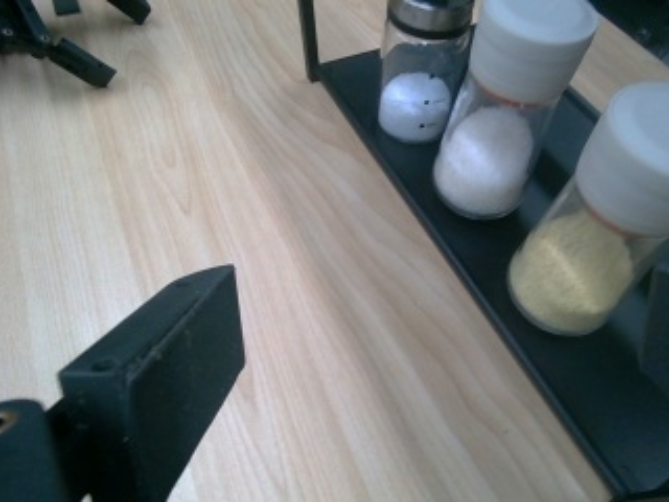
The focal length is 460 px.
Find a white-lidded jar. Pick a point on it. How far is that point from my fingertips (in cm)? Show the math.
Where the fingertips would meet: pixel (434, 278), depth ≈ 11.2 cm
White-lidded jar: pixel (534, 36), depth ≈ 21.3 cm
Forward = object depth − fingertip depth = 21.3 − 11.2 = 10.1 cm
Right of the fingertips ≈ 5.5 cm
Down from the fingertips ≈ -10.8 cm
Total distance = √(forward² + right² + down²) = √(10.1² + 5.5² + (-10.8)²) = 15.8 cm
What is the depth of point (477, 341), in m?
0.288
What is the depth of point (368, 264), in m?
0.313
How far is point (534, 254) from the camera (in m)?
0.259
